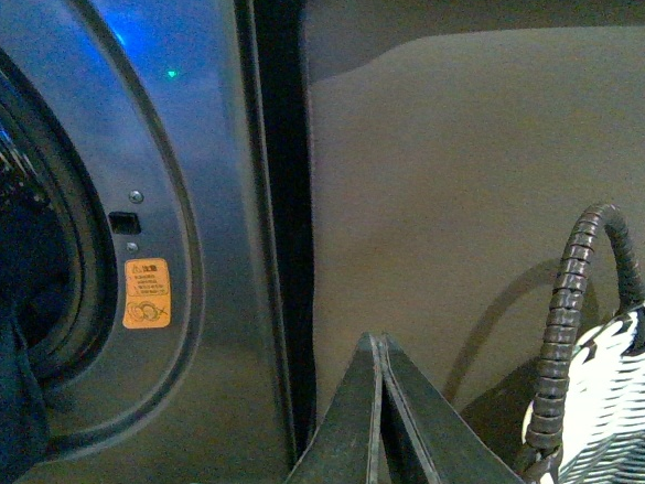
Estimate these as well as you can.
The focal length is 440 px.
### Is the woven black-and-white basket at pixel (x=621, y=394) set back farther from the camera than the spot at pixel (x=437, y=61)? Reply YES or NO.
YES.

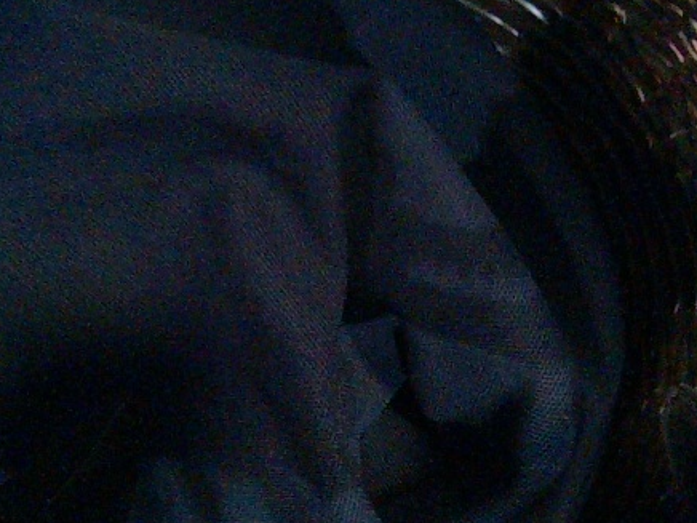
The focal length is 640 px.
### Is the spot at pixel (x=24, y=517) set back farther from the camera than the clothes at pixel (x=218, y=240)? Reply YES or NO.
NO.

